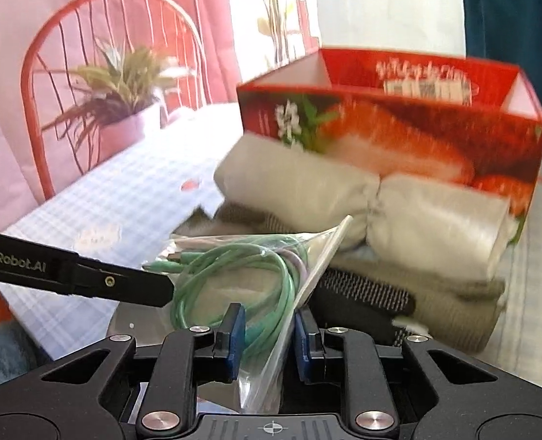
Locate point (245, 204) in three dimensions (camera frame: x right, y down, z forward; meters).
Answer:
(-0.024, -0.014, 0.336)

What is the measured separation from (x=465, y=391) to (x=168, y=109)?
73.6cm

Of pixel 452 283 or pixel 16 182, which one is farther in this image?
pixel 16 182

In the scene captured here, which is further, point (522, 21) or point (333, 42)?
point (333, 42)

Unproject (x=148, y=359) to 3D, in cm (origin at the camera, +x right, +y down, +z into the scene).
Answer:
(-3.1, 3.5, 8.3)

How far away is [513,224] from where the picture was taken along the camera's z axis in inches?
10.87

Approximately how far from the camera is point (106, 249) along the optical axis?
0.38 meters

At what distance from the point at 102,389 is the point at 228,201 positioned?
29.4cm

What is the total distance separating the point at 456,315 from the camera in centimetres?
21.4

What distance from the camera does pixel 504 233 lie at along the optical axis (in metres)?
0.26

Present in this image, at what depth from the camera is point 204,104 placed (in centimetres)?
78.0

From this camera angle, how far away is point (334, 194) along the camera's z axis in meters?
0.30

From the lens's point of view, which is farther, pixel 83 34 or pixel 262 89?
pixel 83 34

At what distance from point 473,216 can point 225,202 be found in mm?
234

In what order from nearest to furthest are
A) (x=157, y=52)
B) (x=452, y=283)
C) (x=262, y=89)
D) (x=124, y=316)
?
(x=124, y=316)
(x=452, y=283)
(x=262, y=89)
(x=157, y=52)

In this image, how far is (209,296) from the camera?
0.555ft

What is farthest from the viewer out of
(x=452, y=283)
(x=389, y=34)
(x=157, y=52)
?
(x=389, y=34)

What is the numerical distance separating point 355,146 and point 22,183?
0.51 metres

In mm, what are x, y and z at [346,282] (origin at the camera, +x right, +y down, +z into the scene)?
(49, 41, 232)

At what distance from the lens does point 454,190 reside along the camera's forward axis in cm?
27.5

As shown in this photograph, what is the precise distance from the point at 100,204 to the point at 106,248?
0.11m

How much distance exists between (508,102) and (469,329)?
1.082 ft

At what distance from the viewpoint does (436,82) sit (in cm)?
44.4
